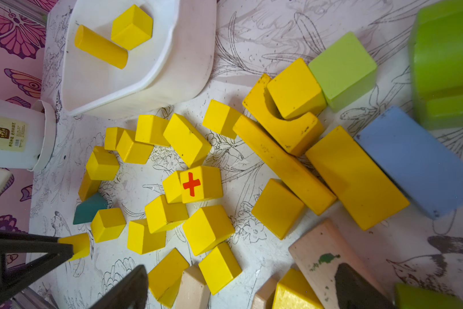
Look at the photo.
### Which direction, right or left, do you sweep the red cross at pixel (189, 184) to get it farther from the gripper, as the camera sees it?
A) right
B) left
B

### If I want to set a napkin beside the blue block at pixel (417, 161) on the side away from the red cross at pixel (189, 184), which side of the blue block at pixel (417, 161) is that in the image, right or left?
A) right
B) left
A

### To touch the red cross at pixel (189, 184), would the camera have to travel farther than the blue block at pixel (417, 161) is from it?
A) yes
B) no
A

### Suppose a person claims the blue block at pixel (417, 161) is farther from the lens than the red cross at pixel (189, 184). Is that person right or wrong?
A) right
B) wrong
B

